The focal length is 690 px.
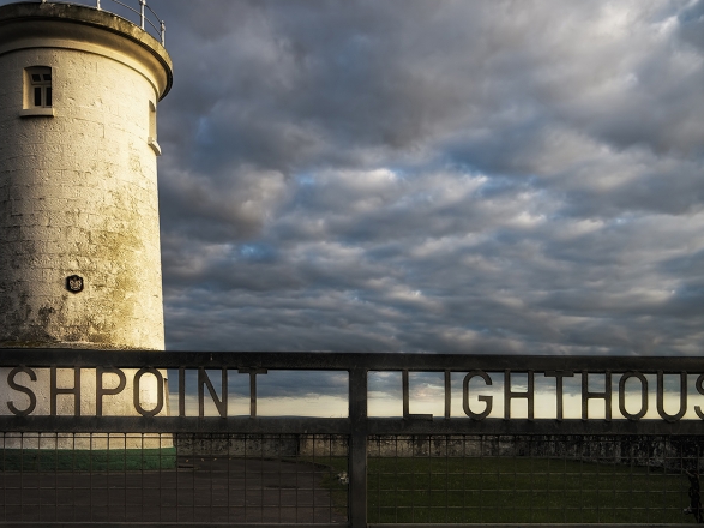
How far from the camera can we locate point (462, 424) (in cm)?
712

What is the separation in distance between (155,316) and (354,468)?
13637 mm

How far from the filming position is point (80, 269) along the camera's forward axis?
17628 millimetres

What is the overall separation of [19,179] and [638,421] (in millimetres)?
16242

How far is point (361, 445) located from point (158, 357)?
2.24 m

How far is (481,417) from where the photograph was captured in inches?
282

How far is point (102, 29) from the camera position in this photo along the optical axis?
18.1 m

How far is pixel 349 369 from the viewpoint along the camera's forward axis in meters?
6.98

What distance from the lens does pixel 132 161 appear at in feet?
62.5

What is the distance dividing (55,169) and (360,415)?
13952 millimetres

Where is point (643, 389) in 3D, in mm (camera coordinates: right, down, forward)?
(3034, 1307, 7361)

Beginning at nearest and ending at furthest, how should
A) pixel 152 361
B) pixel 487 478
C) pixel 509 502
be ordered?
pixel 152 361
pixel 509 502
pixel 487 478

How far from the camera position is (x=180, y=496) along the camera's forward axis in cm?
1318

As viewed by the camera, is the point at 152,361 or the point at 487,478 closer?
the point at 152,361

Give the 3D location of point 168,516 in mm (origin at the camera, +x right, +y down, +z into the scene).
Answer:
(-3090, 4248, 11539)

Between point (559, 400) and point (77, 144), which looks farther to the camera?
point (77, 144)

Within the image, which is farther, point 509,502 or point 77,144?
point 77,144

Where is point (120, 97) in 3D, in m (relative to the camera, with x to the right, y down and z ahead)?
(-6.41, -4.60, 18.81)

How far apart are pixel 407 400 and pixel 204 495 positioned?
24.8 feet

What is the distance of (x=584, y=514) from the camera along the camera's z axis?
1197 centimetres

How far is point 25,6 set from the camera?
57.5 ft

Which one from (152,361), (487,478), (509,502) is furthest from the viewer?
(487,478)

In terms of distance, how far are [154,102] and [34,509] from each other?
12.9 metres
